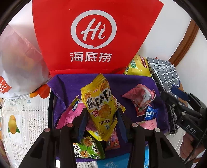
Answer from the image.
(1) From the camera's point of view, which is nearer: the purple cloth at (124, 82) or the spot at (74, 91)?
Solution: the spot at (74, 91)
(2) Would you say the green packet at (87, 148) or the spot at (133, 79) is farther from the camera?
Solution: the spot at (133, 79)
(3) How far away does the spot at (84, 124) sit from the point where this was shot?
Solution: around 9.0 centimetres
